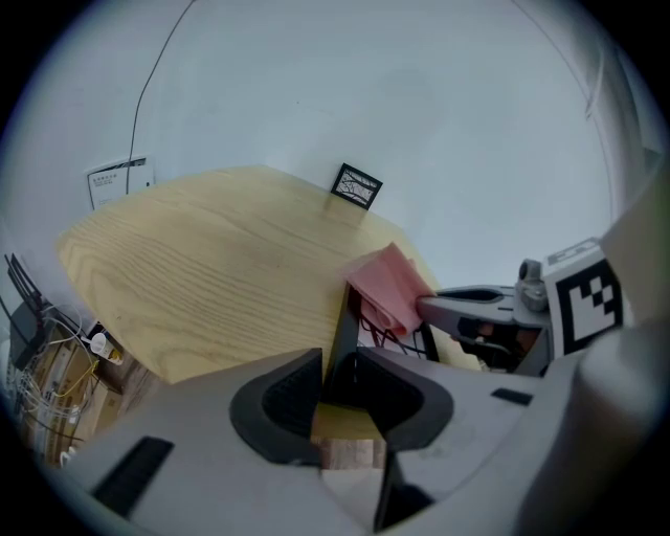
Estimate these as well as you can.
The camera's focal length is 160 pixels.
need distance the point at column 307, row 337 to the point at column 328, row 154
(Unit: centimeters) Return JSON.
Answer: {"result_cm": 54.5}
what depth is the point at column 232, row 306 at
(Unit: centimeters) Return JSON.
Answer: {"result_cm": 10.5}
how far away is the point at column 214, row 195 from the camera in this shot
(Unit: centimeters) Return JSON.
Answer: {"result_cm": 20.8}
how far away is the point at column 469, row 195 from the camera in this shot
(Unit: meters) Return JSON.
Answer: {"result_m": 0.463}
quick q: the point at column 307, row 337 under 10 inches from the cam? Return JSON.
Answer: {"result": true}
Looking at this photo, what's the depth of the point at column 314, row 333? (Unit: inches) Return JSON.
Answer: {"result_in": 4.7}
